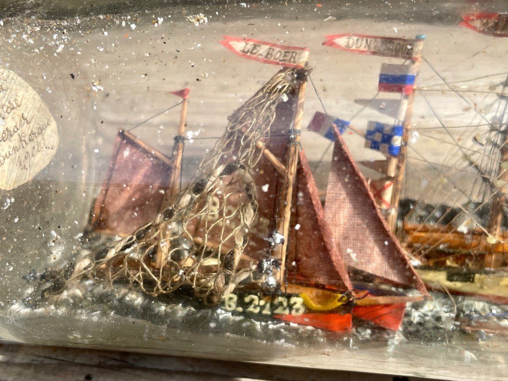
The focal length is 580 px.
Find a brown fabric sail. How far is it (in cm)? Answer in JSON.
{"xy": [262, 187], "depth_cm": 11.6}
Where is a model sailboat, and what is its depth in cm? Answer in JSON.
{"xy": [266, 222], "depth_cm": 11.5}
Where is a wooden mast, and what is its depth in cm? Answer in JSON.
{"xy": [289, 186], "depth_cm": 11.5}
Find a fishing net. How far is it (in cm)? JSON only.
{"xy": [201, 215], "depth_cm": 11.7}
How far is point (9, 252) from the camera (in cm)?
13.5
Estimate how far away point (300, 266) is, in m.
0.115
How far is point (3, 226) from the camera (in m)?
0.136
